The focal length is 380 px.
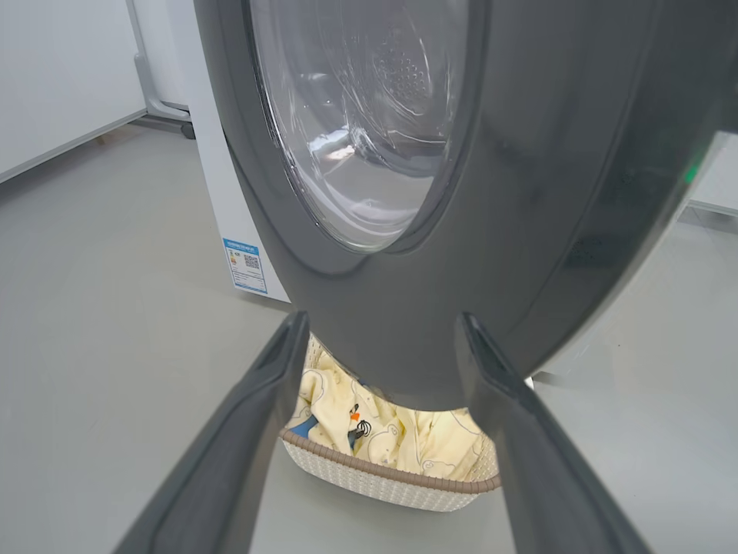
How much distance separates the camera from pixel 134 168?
104.5cm

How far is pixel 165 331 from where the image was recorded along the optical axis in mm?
636

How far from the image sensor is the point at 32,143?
2.953ft

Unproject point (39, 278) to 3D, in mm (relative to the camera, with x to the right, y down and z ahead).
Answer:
(-622, 2, 716)

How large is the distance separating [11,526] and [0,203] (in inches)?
31.71

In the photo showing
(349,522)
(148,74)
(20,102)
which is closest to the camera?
(349,522)

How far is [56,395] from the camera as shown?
0.55 m

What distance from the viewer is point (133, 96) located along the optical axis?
1.14 metres

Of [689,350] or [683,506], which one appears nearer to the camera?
[683,506]

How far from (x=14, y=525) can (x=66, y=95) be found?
98.0 centimetres

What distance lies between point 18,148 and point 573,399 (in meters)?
1.27

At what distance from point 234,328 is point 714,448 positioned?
747 mm

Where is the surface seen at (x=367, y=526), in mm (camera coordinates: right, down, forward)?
(-2, 289, 442)

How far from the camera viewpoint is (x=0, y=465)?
0.47 meters

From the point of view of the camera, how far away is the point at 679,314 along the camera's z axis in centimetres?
70.5

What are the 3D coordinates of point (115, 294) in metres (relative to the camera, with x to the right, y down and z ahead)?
(-0.458, 0.032, 0.693)

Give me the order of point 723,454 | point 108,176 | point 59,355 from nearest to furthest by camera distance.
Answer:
point 723,454 < point 59,355 < point 108,176

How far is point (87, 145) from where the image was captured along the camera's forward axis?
1.14 metres

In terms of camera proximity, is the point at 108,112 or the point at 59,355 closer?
the point at 59,355

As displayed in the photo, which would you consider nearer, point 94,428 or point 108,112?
point 94,428

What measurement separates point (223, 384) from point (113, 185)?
72.3 centimetres

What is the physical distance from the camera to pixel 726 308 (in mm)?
720

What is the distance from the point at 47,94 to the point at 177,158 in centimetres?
31.8
